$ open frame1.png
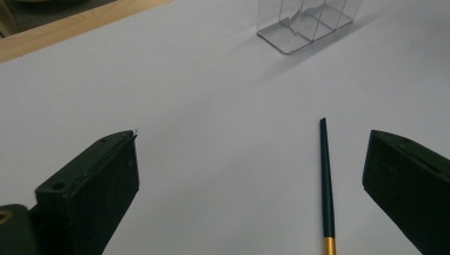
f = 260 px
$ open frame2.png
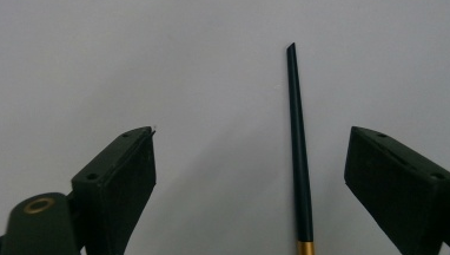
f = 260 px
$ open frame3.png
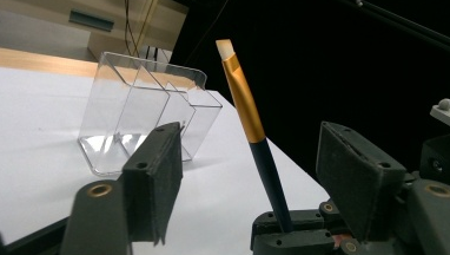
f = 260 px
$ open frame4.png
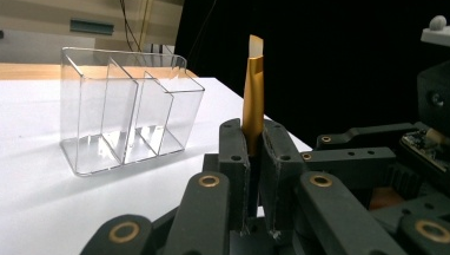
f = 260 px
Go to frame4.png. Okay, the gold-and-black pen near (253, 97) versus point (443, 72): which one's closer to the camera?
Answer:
the gold-and-black pen near (253, 97)
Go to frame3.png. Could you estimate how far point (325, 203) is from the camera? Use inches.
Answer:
6.4 in
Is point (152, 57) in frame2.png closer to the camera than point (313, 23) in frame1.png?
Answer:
yes
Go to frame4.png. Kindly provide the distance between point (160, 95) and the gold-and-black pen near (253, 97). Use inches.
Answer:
6.5 in
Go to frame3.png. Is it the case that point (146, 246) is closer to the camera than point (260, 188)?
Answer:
yes
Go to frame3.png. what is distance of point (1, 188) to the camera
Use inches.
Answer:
7.4 in
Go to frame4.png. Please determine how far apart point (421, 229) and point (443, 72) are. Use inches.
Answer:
4.2 in
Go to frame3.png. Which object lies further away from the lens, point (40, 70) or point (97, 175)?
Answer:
point (40, 70)
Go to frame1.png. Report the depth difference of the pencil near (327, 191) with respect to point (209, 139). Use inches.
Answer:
-1.3 in
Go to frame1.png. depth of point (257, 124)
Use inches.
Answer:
9.3 in
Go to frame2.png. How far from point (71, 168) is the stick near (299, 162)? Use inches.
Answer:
5.0 in
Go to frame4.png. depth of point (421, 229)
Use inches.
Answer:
2.1 in
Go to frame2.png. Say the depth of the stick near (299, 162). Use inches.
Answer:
5.3 in
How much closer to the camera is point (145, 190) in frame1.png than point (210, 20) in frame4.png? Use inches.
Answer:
43.4 in
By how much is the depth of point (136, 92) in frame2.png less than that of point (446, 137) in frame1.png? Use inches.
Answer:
2.9 in
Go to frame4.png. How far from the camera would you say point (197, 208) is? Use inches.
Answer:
2.4 in
